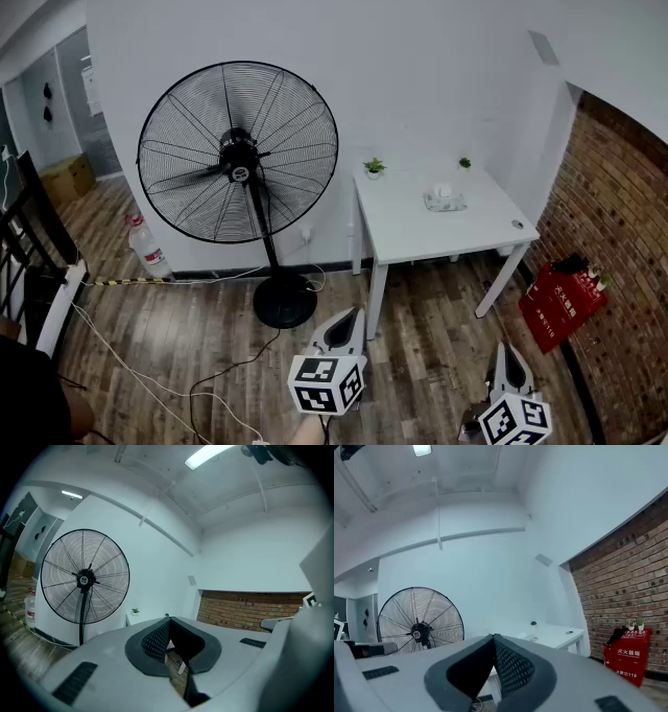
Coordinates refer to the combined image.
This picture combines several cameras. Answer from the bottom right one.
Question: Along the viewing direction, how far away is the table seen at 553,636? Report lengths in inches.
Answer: Roughly 29.6 in from the viewpoint.

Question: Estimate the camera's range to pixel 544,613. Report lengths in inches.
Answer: Looks like 48.7 in.

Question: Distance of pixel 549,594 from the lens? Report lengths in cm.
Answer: Estimated at 132.3 cm.

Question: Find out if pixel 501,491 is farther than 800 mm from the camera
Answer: Yes

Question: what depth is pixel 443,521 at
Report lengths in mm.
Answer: Around 1282 mm.

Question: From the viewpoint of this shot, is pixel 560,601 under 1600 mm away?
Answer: Yes

